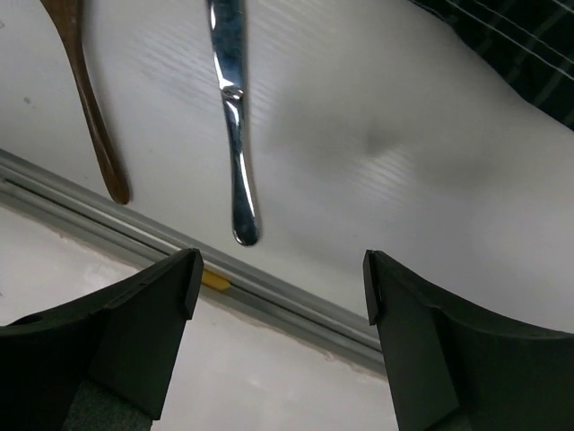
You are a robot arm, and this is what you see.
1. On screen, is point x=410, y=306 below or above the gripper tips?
Below.
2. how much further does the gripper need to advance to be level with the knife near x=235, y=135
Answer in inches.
Roughly 2.7 in.
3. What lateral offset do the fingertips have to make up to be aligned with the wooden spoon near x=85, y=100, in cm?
Left by 10.4 cm.
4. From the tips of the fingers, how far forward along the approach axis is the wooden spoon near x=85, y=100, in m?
Roughly 0.080 m.
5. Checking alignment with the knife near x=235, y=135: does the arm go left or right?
Left.
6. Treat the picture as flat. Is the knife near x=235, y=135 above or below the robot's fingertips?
Above.
